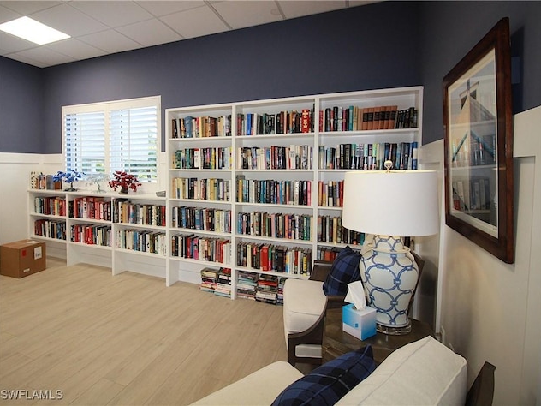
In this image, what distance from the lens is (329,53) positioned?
273 centimetres

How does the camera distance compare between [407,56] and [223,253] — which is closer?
[407,56]

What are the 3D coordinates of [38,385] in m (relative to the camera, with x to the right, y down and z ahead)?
(-1.42, 1.11, 1.71)

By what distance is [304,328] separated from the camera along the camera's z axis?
177 cm

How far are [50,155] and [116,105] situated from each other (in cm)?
149

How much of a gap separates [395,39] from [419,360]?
8.94ft

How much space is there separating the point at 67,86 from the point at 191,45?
217 centimetres

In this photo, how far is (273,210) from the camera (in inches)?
120

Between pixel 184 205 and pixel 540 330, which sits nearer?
pixel 540 330

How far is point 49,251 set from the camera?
4.27 meters

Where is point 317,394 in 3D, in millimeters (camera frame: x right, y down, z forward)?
(112, 459, 670)

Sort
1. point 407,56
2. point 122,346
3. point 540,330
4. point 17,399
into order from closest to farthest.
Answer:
point 540,330 < point 17,399 < point 122,346 < point 407,56

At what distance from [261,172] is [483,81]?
7.13 ft

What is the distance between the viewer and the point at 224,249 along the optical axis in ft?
9.78

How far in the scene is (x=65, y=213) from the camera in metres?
3.81

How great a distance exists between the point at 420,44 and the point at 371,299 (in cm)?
220

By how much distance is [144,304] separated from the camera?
279 cm

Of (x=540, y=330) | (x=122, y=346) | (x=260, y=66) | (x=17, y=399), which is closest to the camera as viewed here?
(x=540, y=330)

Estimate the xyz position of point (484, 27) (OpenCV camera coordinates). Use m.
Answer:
(0.87, -0.71, 1.13)

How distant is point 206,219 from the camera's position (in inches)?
120

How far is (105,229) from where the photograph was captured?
12.0 ft

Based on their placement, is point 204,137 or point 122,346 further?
point 204,137

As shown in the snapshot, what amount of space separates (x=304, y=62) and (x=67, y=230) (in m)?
3.69
